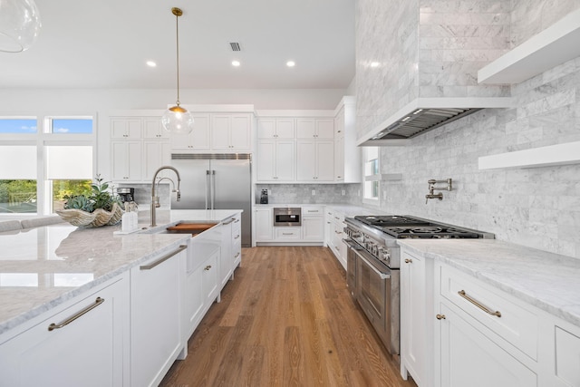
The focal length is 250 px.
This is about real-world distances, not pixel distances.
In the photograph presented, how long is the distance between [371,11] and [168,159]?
14.8 feet

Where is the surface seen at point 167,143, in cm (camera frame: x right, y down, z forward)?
(-257, -104, 528)

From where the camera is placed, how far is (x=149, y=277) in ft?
4.17

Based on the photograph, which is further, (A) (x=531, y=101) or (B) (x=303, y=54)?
(B) (x=303, y=54)

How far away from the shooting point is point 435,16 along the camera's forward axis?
152cm

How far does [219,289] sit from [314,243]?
9.11ft

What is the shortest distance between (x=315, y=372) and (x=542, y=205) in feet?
5.33

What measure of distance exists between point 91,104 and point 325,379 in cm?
692

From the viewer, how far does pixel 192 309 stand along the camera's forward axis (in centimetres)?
191

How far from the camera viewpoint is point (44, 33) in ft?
11.7

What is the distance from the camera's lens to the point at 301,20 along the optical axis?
10.9 ft

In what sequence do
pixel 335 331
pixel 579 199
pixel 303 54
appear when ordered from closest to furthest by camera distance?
1. pixel 579 199
2. pixel 335 331
3. pixel 303 54

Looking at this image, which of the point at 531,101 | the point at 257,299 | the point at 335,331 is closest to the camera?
the point at 531,101

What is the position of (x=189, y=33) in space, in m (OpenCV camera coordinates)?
(-1.43, -2.28, 3.60)

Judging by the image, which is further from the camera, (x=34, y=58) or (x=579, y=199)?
(x=34, y=58)

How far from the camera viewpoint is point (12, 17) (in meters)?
1.44

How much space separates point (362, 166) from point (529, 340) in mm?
4006

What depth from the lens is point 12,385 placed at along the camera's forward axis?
632 mm

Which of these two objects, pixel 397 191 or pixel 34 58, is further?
pixel 34 58

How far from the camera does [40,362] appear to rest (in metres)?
0.71

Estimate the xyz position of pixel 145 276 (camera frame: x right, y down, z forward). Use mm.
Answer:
(-709, 409, 1236)

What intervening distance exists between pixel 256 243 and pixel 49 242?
381 cm

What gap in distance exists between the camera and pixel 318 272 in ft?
11.8
